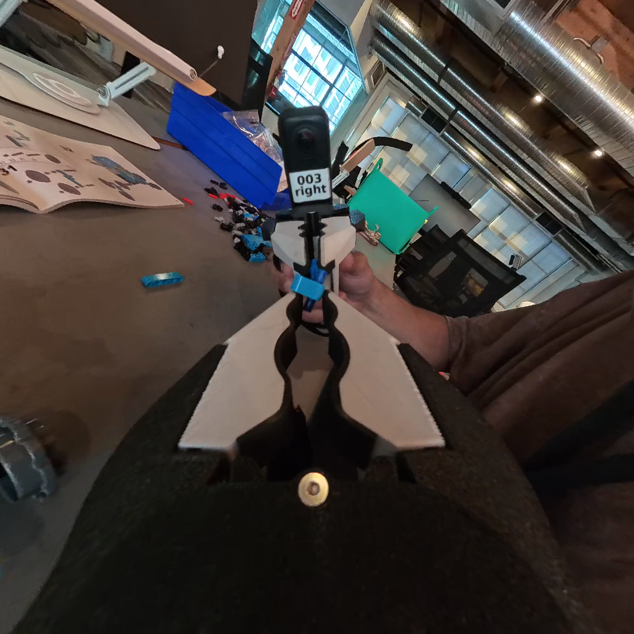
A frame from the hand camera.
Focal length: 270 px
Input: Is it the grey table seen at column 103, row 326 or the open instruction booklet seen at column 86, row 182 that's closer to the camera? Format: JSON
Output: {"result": "grey table"}
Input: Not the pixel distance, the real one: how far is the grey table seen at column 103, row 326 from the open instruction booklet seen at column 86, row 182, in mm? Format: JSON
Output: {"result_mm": 187}
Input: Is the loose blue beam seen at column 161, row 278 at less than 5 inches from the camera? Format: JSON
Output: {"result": false}
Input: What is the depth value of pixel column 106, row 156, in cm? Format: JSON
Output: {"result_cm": 35.6}
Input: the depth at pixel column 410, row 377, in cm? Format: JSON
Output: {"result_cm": 8.1}
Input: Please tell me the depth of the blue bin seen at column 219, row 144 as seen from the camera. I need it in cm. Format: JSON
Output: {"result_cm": 55.1}
